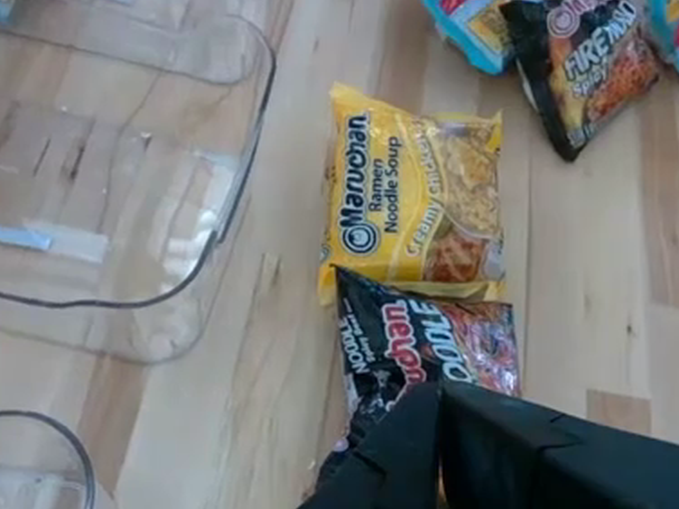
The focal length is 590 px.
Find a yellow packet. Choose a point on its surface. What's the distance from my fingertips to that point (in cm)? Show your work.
Where the fingertips would meet: pixel (437, 411), depth ≈ 11.0 cm
Yellow packet: pixel (410, 166), depth ≈ 37.7 cm
Forward = object depth - fingertip depth = 37.7 - 11.0 = 26.7 cm
Right of the fingertips ≈ 0.8 cm
Down from the fingertips ≈ -11.1 cm
Distance = sqrt(forward^2 + right^2 + down^2) = sqrt(26.7^2 + 0.8^2 + (-11.1)^2) = 28.9 cm
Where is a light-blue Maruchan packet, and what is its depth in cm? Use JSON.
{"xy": [475, 29], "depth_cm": 44.0}
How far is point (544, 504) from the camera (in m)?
0.061
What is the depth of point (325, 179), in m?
0.399
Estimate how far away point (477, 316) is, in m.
0.344
